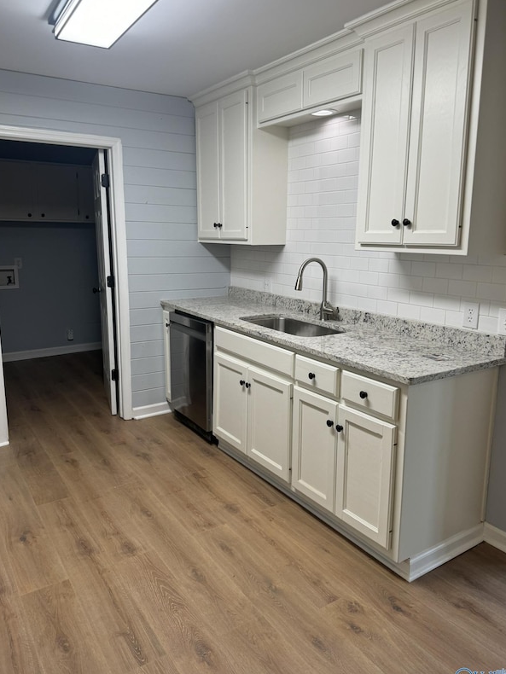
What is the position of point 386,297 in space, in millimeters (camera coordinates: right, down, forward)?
(747, -223, 2857)

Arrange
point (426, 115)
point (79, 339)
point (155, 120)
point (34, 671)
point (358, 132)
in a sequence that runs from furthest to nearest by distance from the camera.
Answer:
point (79, 339) → point (155, 120) → point (358, 132) → point (426, 115) → point (34, 671)

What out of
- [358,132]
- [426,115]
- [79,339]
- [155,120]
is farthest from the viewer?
[79,339]

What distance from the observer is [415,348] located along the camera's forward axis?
8.03 ft

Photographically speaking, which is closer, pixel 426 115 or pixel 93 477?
pixel 426 115

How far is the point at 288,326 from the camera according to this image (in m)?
3.39

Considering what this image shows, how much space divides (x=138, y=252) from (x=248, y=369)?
57.1 inches

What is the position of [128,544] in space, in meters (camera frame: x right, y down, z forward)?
(-0.60, 0.99, 2.45)

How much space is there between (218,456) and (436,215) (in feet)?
6.78

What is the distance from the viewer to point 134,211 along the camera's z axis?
3.77 metres

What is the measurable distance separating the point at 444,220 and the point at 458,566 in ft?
5.00

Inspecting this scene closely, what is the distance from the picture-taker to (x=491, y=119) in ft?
6.73

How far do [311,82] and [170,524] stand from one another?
2522 mm

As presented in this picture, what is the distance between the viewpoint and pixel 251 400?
3022 millimetres

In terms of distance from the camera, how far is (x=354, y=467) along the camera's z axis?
2.29 meters

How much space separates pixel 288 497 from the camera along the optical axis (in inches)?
112

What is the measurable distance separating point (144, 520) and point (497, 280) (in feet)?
6.84

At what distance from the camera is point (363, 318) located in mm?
3007

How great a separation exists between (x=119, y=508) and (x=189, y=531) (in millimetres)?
464

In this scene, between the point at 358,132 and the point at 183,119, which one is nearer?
the point at 358,132

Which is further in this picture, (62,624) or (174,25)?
(174,25)

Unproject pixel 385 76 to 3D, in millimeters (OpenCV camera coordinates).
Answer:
(609, -1200, 2327)

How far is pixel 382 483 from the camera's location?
214cm
